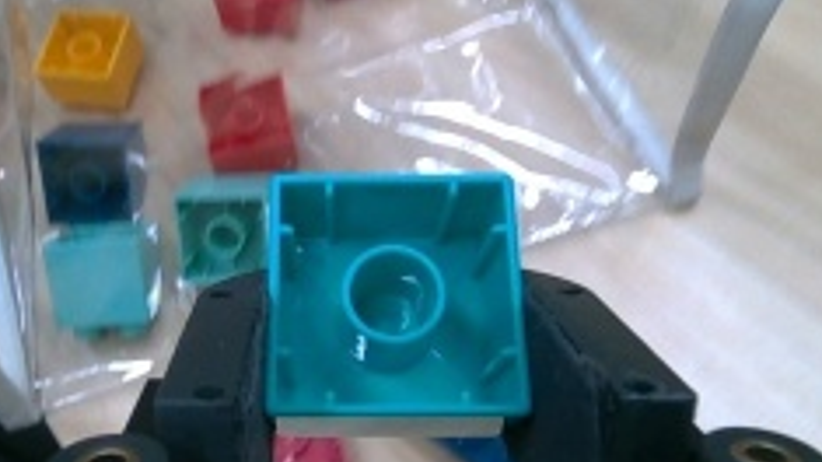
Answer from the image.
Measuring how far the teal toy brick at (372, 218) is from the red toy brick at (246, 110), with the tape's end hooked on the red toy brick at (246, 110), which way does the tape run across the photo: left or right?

right

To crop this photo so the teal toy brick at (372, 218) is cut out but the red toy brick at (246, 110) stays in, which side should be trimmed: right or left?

right

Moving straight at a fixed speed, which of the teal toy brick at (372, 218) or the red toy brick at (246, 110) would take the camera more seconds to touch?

the red toy brick

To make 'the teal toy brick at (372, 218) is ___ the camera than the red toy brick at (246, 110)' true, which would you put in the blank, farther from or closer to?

closer to

